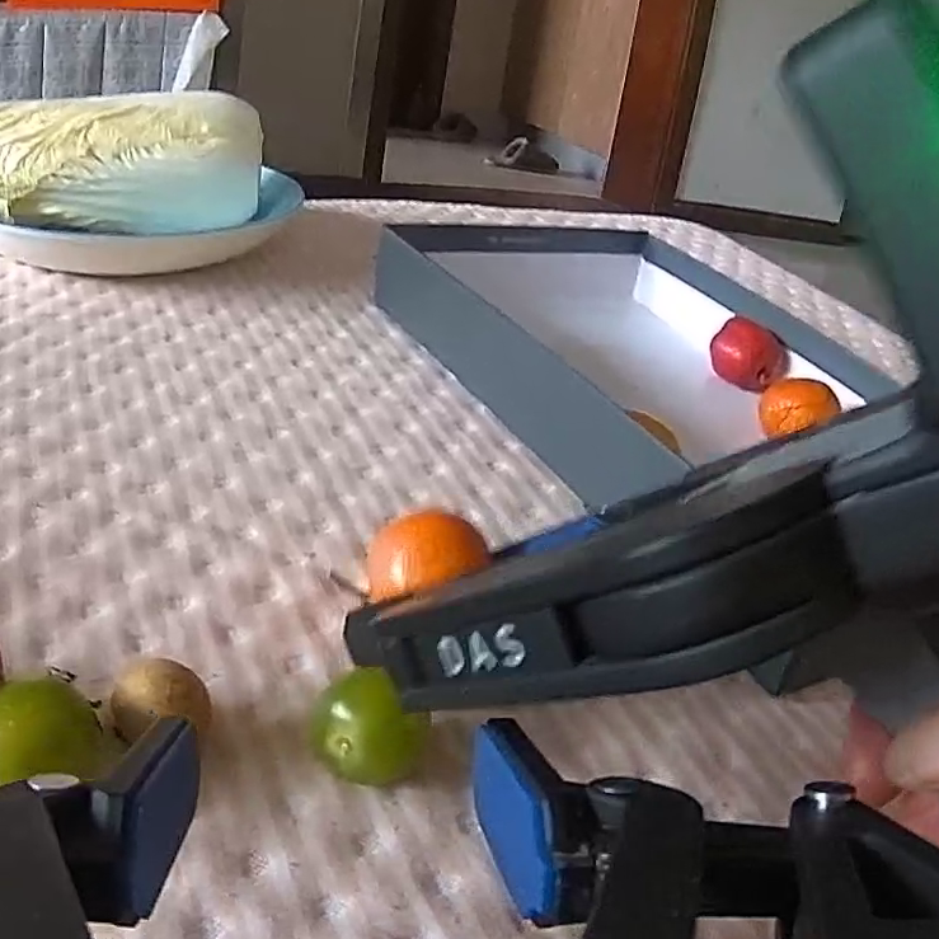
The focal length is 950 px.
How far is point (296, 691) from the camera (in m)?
0.238
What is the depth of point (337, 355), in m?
0.413
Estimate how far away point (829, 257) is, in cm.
284.3
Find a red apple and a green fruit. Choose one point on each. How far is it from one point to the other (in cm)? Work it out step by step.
Red apple: at (746, 355), depth ≈ 42.2 cm
Green fruit: at (365, 740), depth ≈ 20.5 cm
Difference in the image plane ≈ 22.9 cm
Depth difference = 42.2 - 20.5 = 21.7 cm
Straight-line distance = √(difference in the image plane² + depth difference²) = √(22.9² + 21.7²) = 31.5 cm
